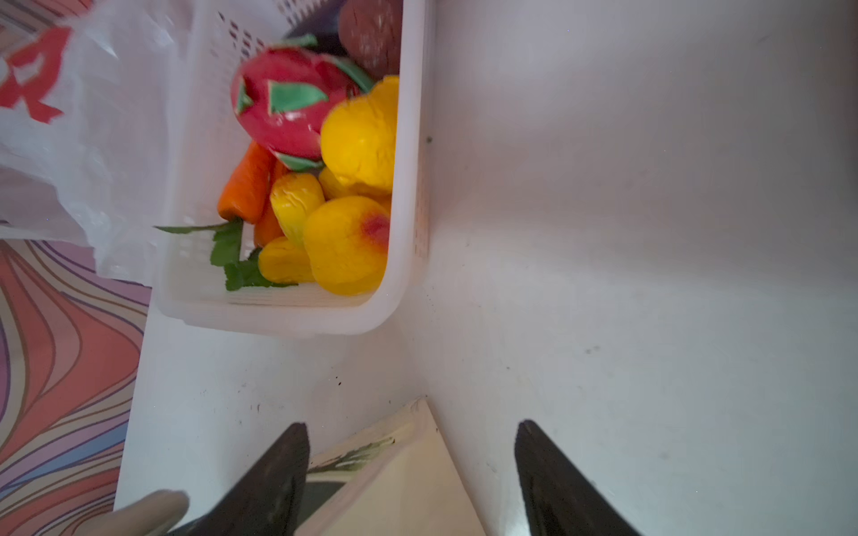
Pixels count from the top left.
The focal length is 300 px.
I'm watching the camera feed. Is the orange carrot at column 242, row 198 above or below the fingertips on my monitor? Above
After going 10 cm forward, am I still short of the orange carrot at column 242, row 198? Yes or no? Yes
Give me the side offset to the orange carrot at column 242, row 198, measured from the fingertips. Left: 16.2 cm
